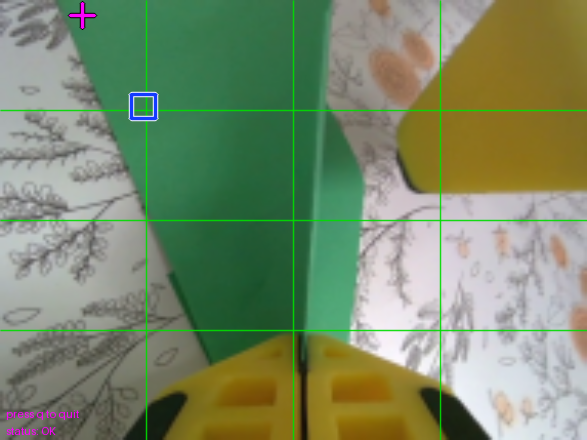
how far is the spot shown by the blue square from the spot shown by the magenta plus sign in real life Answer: I'd say 3.7 centimetres.
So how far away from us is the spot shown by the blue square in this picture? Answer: 11.5 centimetres or so.
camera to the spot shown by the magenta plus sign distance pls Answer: Around 11.6 centimetres.
